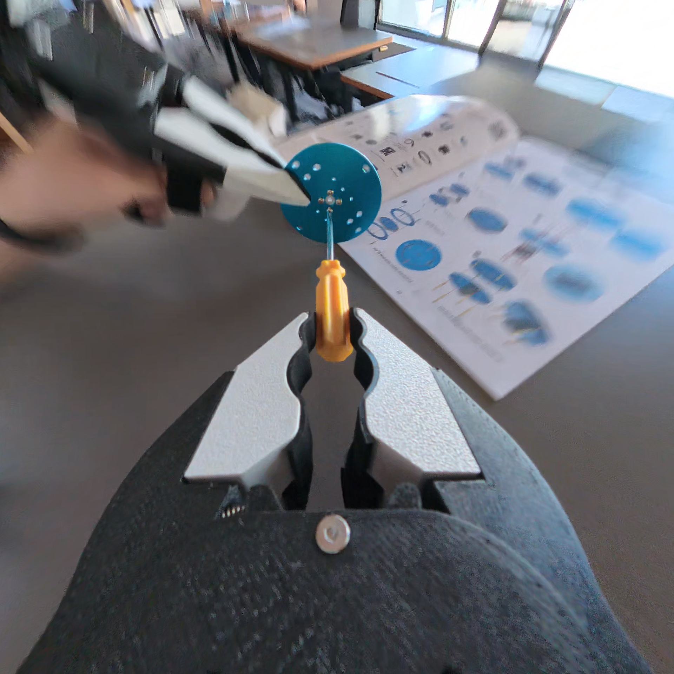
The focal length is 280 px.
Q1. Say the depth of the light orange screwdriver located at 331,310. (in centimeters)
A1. The distance between the lens and the light orange screwdriver located at 331,310 is 14.3 centimeters.

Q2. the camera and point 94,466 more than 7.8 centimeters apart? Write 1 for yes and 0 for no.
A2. 1

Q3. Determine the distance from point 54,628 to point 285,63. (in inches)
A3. The real-world distance between point 54,628 and point 285,63 is approximately 120.4 inches.

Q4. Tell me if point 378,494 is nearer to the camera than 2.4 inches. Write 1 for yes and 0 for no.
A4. 0

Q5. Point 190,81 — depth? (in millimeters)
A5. The camera sees point 190,81 at a depth of 193 millimeters.

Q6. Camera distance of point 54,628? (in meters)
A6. The distance from the camera to point 54,628 is 0.043 meters.

